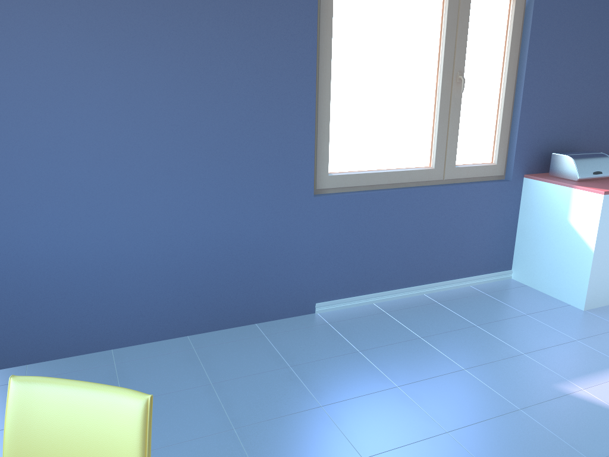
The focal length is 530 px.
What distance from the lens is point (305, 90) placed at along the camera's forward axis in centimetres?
278

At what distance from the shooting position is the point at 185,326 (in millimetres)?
2841

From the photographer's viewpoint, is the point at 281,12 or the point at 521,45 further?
the point at 521,45

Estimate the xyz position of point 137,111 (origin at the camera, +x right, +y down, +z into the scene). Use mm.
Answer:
(-782, -546, 2463)

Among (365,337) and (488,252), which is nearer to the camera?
(365,337)

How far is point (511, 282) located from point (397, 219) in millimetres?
1081

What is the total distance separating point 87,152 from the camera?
2.42m

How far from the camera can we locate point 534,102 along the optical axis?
3.45 m

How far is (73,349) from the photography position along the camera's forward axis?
2.62 m

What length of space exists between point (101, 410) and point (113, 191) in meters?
1.56

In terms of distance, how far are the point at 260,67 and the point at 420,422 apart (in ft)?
5.95

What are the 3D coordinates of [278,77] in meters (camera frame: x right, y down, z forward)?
(-0.13, -0.77, 2.70)

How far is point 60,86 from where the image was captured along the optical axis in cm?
231

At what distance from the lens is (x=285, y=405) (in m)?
2.27

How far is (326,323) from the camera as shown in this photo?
304 cm

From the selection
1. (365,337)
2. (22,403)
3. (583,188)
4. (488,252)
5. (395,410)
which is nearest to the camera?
(22,403)

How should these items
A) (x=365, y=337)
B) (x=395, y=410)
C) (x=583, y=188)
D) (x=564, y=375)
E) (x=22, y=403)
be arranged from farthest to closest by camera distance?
(x=583, y=188) → (x=365, y=337) → (x=564, y=375) → (x=395, y=410) → (x=22, y=403)

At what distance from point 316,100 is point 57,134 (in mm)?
1311

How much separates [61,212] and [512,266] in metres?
2.94

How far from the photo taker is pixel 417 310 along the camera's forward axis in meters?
3.23

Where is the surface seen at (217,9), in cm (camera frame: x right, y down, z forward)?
(-41, -104, 249)

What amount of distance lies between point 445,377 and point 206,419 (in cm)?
113
